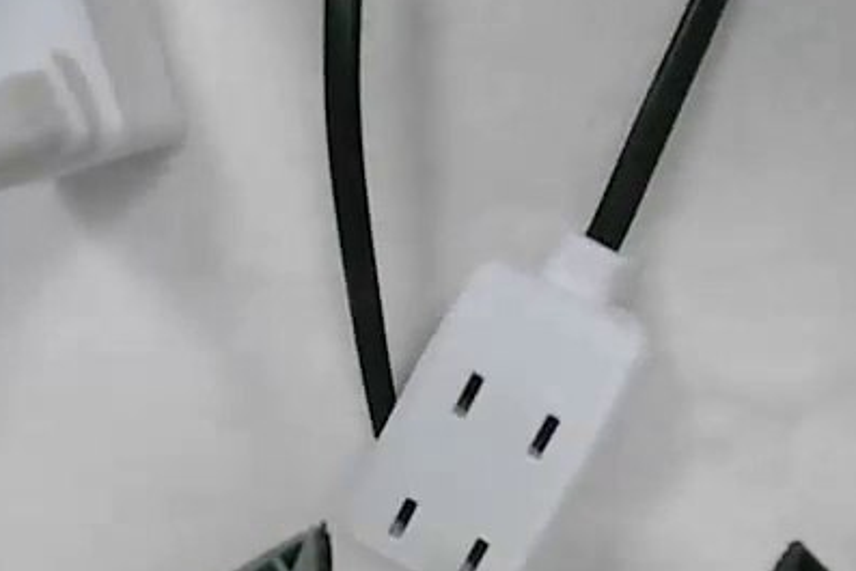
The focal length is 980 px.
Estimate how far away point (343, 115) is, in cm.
12.8
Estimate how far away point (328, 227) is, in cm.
14.8
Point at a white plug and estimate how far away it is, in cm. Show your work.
Location: (520, 380)
Edge pixels: (422, 360), (585, 457)
Span in pixels = √((585 - 422)² + (457 - 360)²) = 190 px
Physical span ≈ 2.6 cm
Distance = focal length × physical span / span in pixels = 980 × 2.6 / 190 = 13.4 cm
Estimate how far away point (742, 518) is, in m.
0.144
